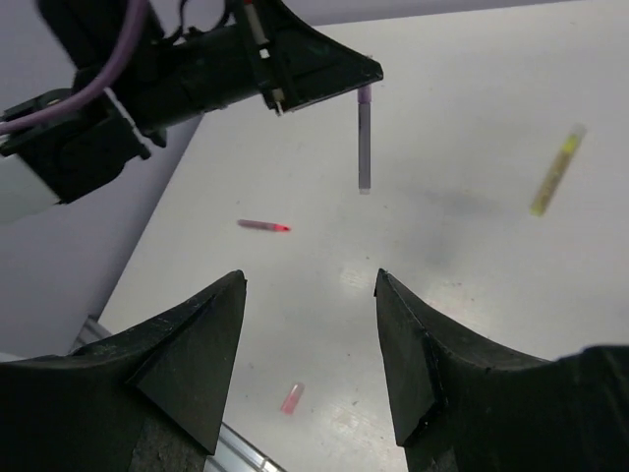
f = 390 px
The left/right displacement of the purple pen near (366, 90) relative to the tool tip is 4.1 centimeters right.
The along-axis distance from the fingertips to the purple pen near (366, 90) works out to 22.6 centimeters.
